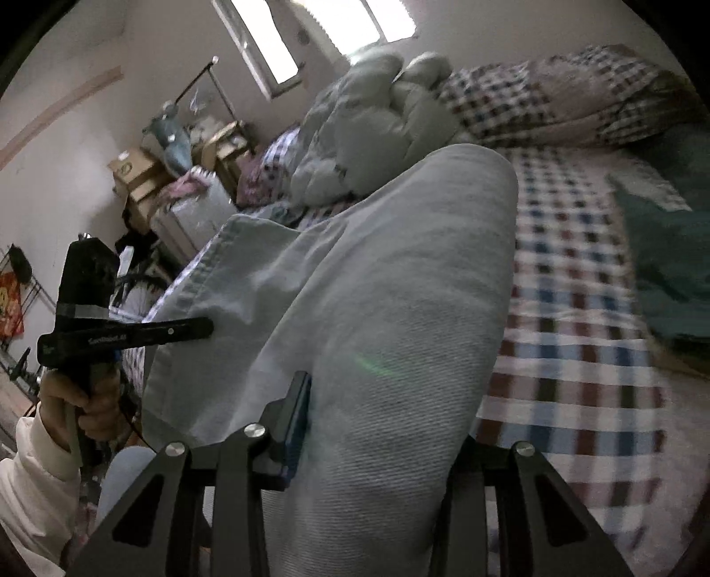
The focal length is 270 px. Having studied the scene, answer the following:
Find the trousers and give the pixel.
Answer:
(391, 275)

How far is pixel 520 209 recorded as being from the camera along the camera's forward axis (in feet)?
1.315

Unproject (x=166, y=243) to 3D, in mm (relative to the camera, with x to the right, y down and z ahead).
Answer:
(-1109, -391, 1346)

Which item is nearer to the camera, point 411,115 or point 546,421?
point 546,421

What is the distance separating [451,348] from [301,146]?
92.7 cm

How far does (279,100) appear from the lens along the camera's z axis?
1.226 metres

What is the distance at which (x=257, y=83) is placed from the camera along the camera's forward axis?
1.153 metres

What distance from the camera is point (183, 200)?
1.162m

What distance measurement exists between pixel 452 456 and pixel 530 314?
0.284 meters

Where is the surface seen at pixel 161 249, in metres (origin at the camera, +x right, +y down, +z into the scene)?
(-1.241, -0.389, 1.458)

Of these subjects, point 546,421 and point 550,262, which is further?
point 550,262

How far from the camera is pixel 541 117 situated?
0.464m

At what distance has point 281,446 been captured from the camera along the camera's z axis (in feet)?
0.239

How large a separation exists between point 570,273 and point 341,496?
39.1 cm

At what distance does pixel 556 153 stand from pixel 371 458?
0.841 metres

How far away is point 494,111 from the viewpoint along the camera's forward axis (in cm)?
52.9

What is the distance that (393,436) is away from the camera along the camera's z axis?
2.65 inches
